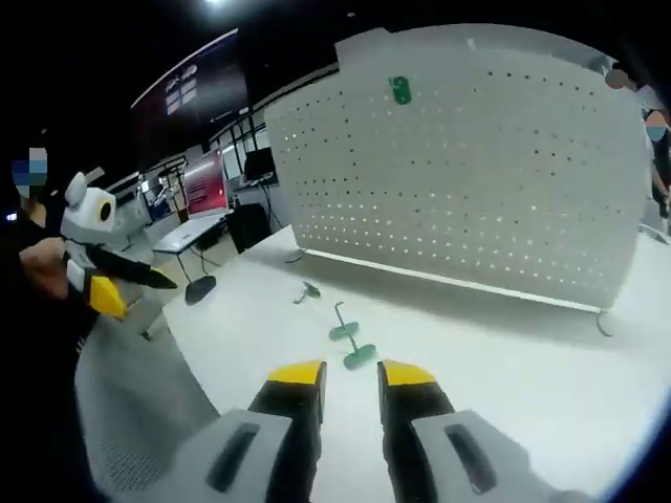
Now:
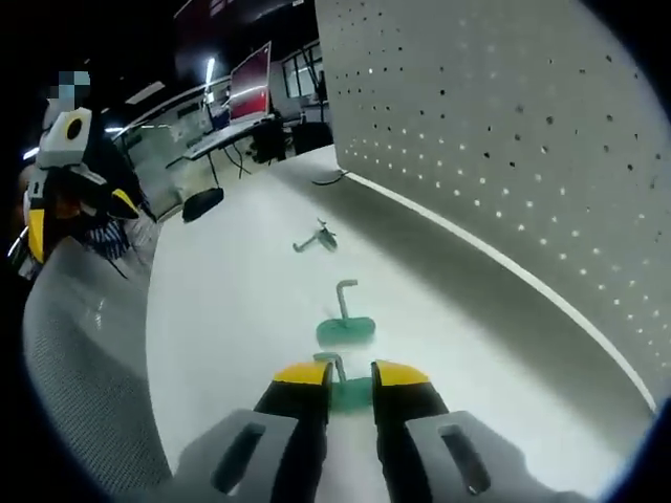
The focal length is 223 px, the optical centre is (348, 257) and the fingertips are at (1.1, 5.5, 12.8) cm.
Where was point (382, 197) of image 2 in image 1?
[340, 262]
